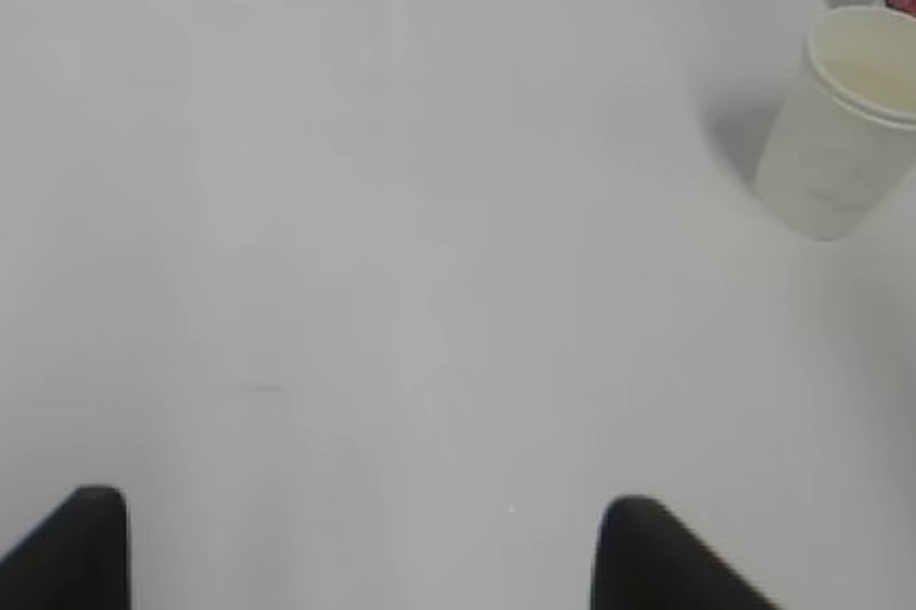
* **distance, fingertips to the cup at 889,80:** 39.6 cm
